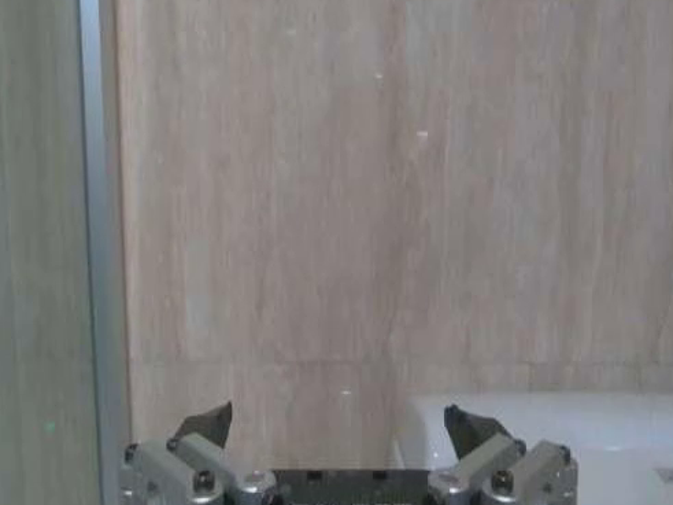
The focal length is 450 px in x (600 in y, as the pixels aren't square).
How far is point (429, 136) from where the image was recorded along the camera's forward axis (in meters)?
0.603

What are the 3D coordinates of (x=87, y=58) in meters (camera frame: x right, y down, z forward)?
(-0.306, -0.178, 0.542)

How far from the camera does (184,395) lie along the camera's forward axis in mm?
603

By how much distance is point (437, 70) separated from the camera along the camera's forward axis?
598 mm

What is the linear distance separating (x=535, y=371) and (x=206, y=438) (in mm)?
587

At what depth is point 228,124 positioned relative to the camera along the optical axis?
59.2cm

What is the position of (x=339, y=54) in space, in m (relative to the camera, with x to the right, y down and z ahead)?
(0.003, -0.194, 0.592)

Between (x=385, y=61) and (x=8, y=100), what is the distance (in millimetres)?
481

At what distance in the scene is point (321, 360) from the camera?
0.615m

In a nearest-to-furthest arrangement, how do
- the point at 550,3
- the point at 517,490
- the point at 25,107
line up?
the point at 517,490
the point at 25,107
the point at 550,3

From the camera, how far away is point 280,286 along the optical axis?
23.80 inches

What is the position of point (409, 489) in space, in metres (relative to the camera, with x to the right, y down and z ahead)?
(0.024, 0.058, 0.144)

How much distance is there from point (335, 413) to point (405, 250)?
19.7 centimetres

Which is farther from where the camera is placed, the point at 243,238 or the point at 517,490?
the point at 243,238

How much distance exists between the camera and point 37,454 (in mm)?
572

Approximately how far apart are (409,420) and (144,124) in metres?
0.450

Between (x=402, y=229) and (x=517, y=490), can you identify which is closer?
(x=517, y=490)

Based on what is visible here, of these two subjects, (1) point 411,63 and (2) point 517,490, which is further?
(1) point 411,63

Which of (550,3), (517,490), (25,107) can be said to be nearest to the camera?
(517,490)

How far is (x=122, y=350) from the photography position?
0.586 metres

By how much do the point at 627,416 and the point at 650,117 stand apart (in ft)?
1.055

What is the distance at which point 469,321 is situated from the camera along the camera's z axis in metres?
0.630

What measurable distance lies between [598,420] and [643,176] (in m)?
0.296
